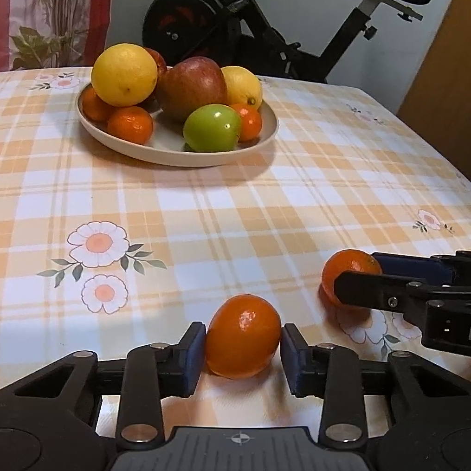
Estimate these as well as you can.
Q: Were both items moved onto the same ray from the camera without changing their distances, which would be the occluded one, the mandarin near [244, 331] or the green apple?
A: The green apple.
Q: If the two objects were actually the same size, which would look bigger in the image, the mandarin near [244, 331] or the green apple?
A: The mandarin.
